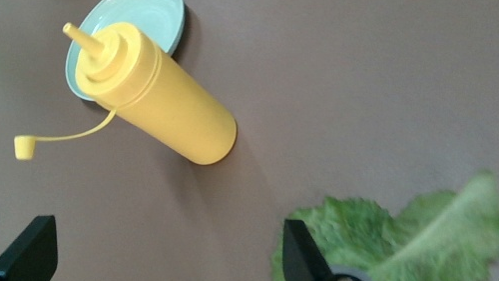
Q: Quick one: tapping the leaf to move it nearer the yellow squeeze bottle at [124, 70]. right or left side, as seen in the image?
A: Right.
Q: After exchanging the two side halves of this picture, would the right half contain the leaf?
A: No.
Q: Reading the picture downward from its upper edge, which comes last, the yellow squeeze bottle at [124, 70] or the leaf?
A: The leaf.
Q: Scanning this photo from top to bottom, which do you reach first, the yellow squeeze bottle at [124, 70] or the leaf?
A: The yellow squeeze bottle.
